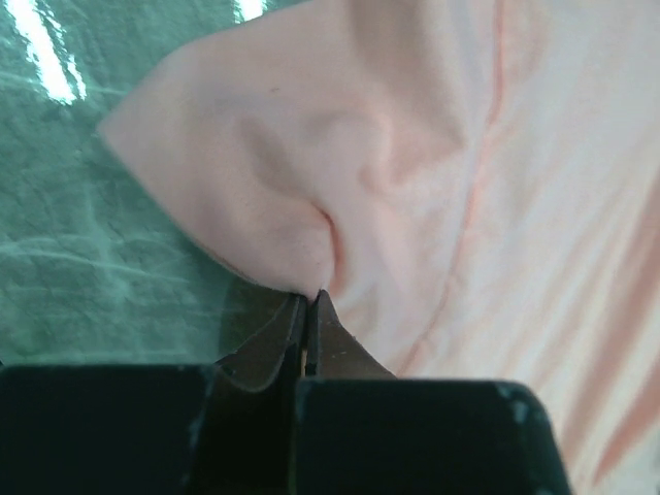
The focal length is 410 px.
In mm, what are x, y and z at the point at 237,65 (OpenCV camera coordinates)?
(-31, -64, 138)

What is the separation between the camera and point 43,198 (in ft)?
0.45

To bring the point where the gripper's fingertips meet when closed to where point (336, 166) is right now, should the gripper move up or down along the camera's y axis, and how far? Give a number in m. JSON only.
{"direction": "up", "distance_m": 0.051}

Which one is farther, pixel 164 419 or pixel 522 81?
pixel 522 81

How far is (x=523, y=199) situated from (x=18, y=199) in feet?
0.72

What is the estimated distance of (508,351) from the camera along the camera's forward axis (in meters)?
0.25

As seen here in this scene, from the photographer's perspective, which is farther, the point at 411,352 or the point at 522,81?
the point at 411,352

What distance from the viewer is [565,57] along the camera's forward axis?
183 mm

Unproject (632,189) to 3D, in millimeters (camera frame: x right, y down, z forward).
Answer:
(182, -36, 239)

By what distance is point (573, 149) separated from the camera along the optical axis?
209mm

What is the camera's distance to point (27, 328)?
6.05 inches

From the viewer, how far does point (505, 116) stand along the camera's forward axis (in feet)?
0.61

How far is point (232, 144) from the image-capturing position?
0.15 meters

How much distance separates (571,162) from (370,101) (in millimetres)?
124

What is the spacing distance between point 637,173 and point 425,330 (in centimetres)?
15.7

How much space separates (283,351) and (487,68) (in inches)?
5.90

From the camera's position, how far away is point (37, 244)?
5.59 inches

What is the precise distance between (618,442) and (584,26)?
36.8cm

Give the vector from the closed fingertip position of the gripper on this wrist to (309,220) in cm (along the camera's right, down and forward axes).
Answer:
(-0.2, -3.0, 1.5)

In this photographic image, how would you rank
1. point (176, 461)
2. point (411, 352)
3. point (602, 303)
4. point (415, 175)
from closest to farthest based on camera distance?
point (176, 461)
point (415, 175)
point (411, 352)
point (602, 303)

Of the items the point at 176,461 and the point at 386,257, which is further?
the point at 386,257

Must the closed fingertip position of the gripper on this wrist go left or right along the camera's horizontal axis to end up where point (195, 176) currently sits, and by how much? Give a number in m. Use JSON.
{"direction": "left", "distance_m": 0.042}

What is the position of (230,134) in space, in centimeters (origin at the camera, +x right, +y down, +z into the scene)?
(-3.5, -4.1, 14.4)

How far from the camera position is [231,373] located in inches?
2.89

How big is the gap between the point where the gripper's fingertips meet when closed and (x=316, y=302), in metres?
0.02

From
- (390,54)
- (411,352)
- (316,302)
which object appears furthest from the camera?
(411,352)

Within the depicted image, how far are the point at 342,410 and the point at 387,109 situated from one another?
0.496 ft
